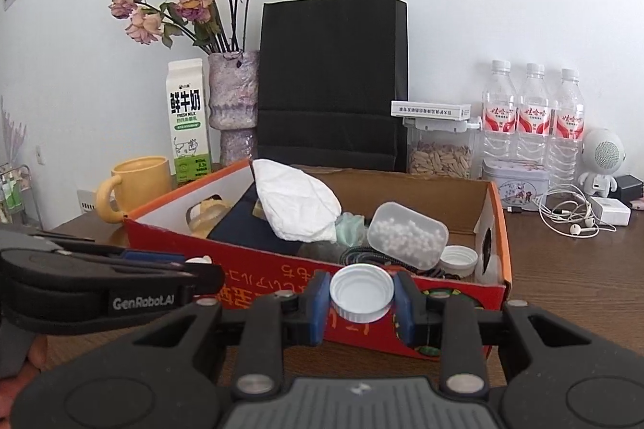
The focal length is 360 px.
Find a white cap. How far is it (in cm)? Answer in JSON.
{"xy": [359, 289], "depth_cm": 12.8}
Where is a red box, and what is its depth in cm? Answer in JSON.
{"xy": [469, 207], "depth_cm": 41.5}
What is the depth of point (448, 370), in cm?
6.1
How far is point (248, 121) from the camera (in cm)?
63.2
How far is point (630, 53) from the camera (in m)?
0.49
